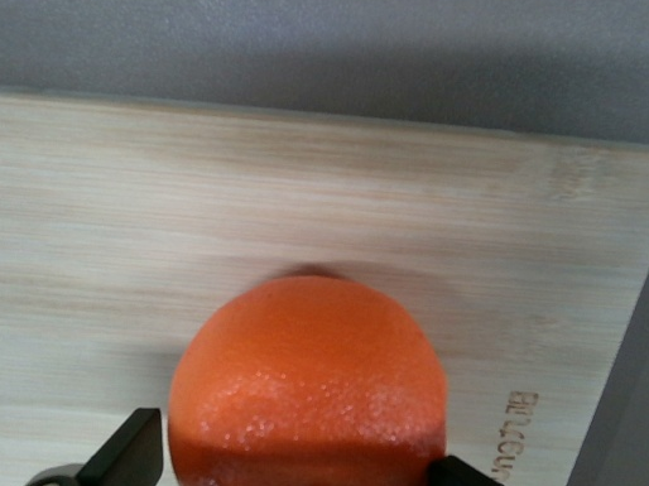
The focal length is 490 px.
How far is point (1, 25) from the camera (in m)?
0.136
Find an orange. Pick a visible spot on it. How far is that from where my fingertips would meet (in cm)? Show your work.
Where the fingertips would meet: at (306, 439), depth ≈ 16.4 cm
Orange: at (308, 413), depth ≈ 11.2 cm
Ahead = object depth - fingertip depth = 11.2 - 16.4 = -5.2 cm
Right of the fingertips ≈ 0.4 cm
Down from the fingertips ≈ -2.6 cm
Total distance = √(ahead² + right² + down²) = √((-5.2)² + 0.4² + (-2.6)²) = 5.8 cm
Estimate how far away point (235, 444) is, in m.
0.113
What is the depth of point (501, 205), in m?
0.142
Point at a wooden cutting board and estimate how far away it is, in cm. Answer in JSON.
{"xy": [119, 224], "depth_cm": 14.6}
